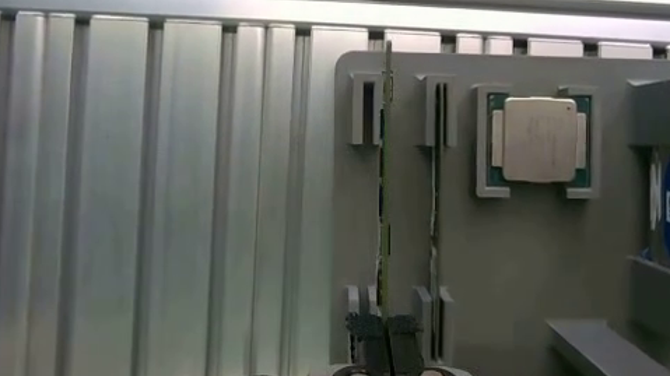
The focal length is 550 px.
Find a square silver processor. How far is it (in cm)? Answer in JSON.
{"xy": [539, 123], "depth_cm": 28.2}
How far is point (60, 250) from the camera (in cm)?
29.1
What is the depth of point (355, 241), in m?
0.291
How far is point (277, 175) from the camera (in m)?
0.296
